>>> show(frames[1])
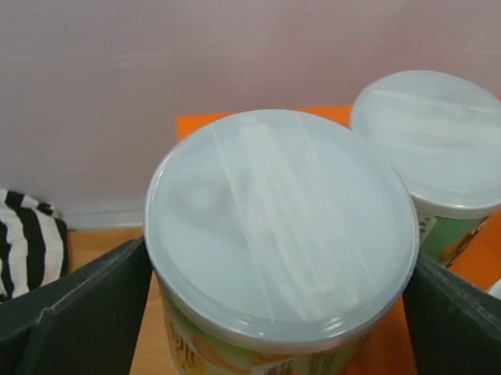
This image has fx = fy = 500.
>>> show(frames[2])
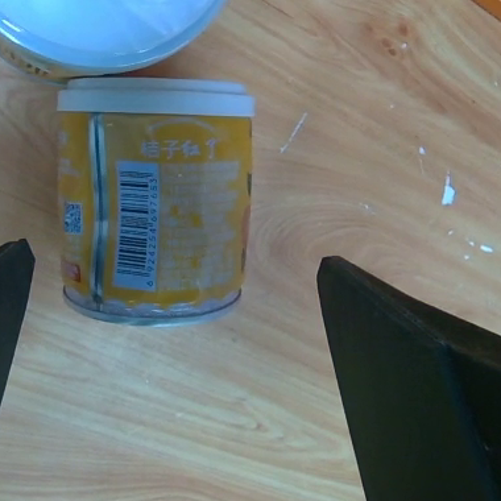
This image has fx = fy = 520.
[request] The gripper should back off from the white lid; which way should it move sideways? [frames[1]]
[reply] left
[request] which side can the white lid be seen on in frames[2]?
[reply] left
